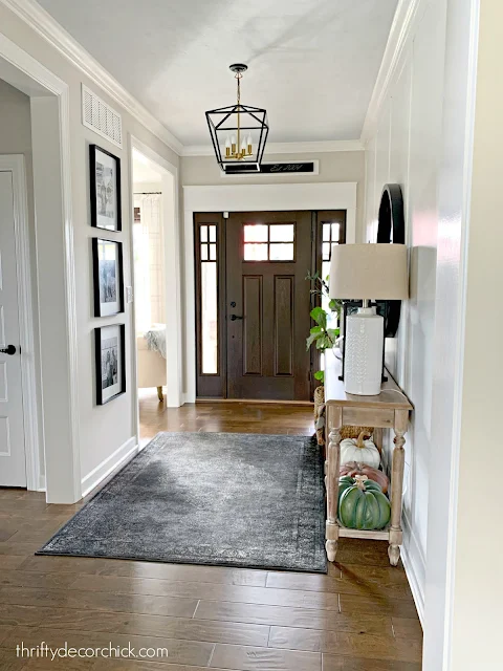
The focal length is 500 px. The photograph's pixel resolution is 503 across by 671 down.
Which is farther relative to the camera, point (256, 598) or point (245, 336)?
point (245, 336)

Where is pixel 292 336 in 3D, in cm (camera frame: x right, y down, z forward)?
(46, 1, 560)

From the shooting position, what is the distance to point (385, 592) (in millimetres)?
2189

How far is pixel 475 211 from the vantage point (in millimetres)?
909

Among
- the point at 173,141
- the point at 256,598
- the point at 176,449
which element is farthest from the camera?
the point at 173,141

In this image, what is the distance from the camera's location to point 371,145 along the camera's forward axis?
4.66 metres

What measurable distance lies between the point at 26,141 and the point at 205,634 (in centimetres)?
294

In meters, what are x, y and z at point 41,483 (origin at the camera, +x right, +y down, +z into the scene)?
(-1.39, 0.98, 3.34)

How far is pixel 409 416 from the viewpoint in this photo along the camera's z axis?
2.53 m

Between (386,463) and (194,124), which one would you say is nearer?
(386,463)

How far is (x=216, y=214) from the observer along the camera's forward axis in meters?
5.60

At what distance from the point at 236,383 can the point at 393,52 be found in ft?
12.1

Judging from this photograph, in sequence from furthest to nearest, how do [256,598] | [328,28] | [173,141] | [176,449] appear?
[173,141], [176,449], [328,28], [256,598]

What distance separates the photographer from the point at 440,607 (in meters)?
1.04

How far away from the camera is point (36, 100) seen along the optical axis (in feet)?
9.43

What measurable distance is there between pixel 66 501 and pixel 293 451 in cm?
175

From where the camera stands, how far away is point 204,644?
1.87 metres

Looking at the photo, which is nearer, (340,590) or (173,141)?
(340,590)

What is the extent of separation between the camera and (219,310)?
225 inches

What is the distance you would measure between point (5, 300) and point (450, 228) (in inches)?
117

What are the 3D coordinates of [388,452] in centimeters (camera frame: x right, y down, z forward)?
(84, 72, 309)

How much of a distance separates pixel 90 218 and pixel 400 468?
2.43 meters

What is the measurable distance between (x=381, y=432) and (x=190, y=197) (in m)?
3.43
